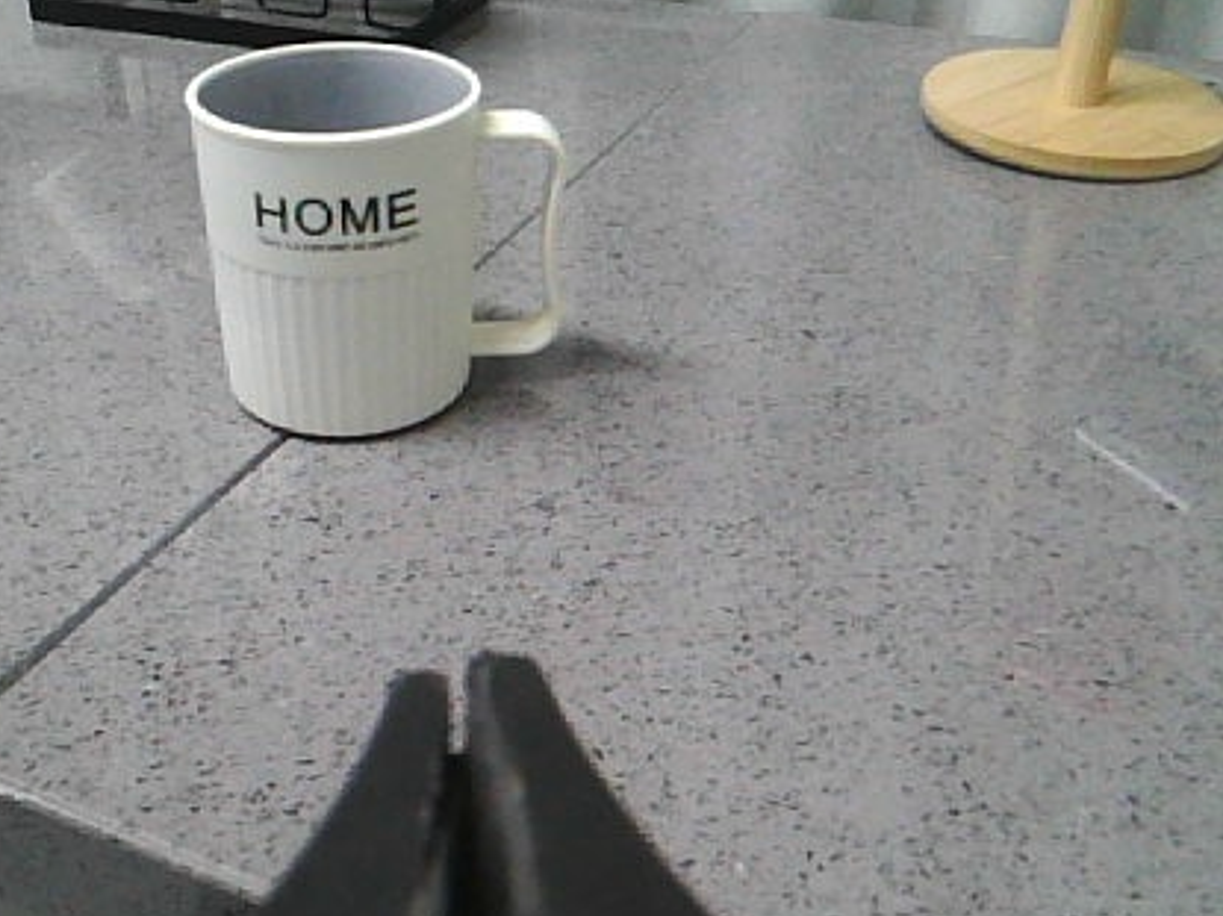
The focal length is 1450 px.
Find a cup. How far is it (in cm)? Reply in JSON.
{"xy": [337, 148], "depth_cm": 37.5}
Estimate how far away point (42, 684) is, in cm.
34.0
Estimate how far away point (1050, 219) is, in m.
0.549
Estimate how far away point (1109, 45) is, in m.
0.600
